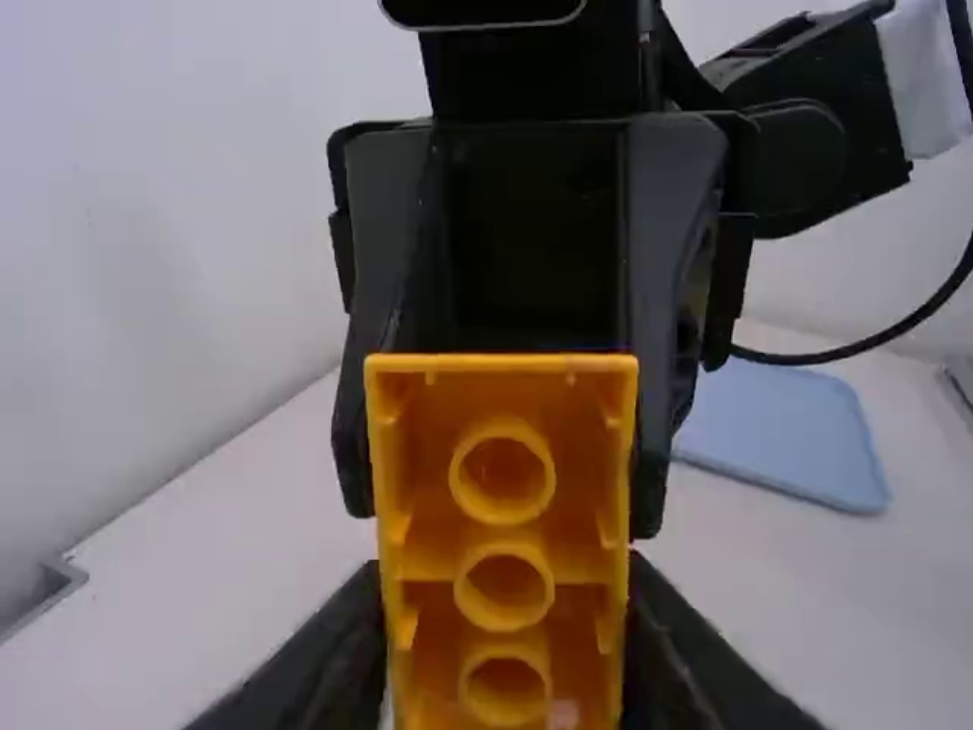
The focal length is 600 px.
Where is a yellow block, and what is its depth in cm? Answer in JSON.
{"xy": [502, 449], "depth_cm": 7.8}
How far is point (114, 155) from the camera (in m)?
0.368
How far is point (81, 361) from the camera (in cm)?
38.2
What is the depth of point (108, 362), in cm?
40.0
